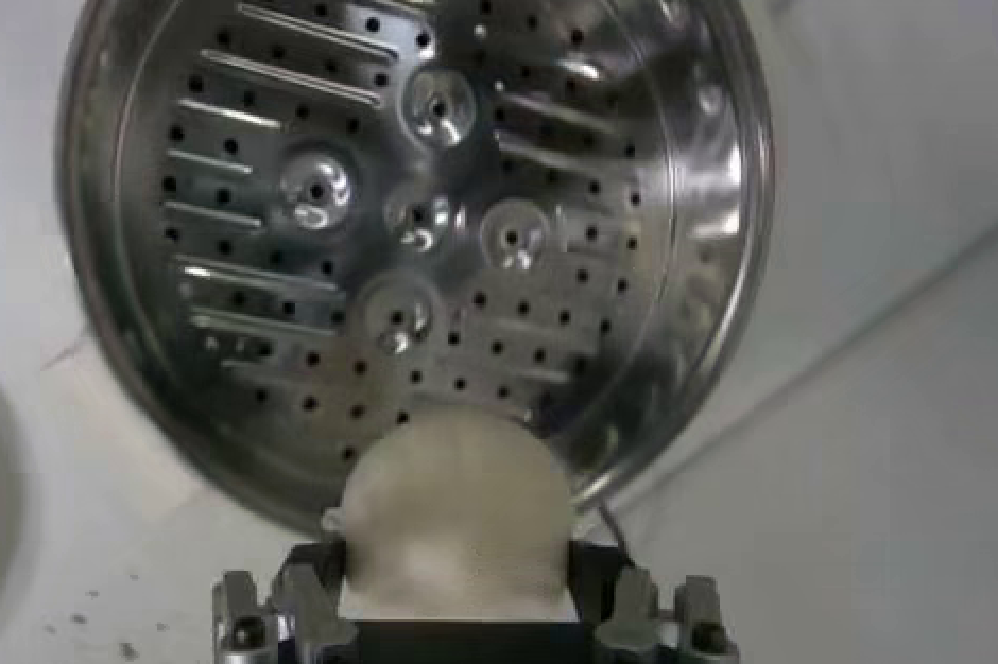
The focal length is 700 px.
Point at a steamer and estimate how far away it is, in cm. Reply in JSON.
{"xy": [410, 234], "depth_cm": 34.6}
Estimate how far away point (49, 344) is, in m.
0.461
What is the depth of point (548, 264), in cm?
36.3
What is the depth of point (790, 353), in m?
0.587
